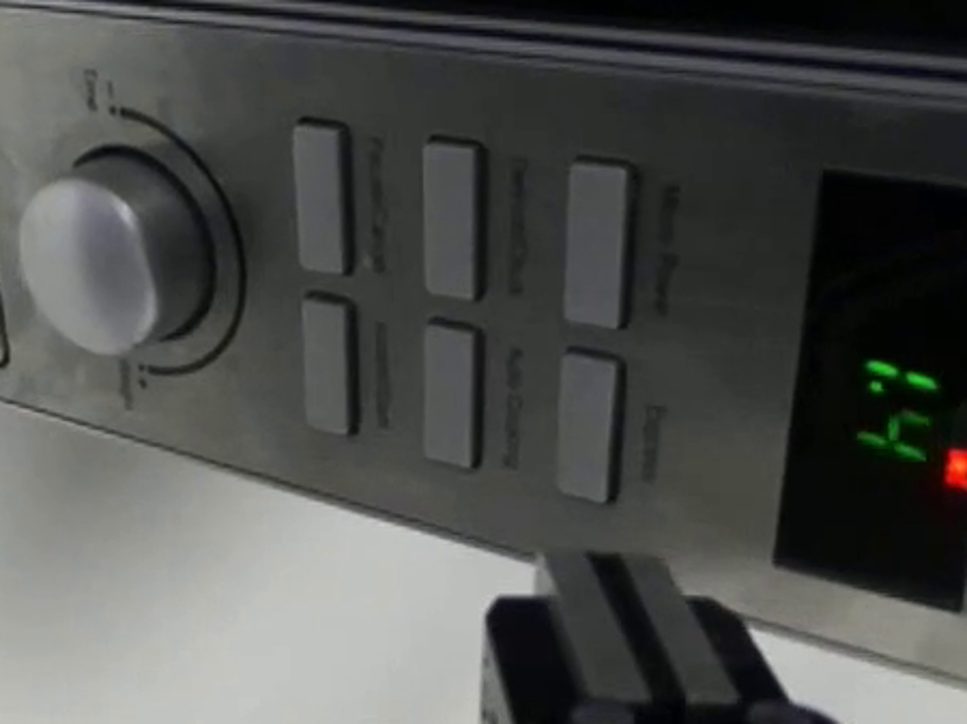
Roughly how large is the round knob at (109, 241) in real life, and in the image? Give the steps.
Real size ≈ 2.9 cm
Edges: (77, 161), (150, 343)
Size in the image = √((150 - 77)² + (343 - 161)²) = 196 px
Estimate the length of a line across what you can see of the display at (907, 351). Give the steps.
Real size ≈ 4.9 cm
Edges: (876, 590), (930, 186)
Size in the image = √((930 - 876)² + (590 - 186)²) = 408 px
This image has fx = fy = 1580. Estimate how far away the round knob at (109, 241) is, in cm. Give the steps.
Depth = focal length · real size / size in the image = 1580 · 2.9 / 196 = 23.4 cm
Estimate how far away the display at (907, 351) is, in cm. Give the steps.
Depth = focal length · real size / size in the image = 1580 · 4.9 / 408 = 19.0 cm
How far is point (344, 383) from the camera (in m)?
0.232
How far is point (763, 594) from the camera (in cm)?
20.1
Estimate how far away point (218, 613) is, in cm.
43.4
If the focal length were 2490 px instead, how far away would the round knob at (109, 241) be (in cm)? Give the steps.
Depth = focal length · real size / size in the image = 2490 · 2.9 / 196 = 36.8 cm
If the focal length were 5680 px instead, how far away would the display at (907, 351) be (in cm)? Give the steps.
Depth = focal length · real size / size in the image = 5680 · 4.9 / 408 = 68.2 cm
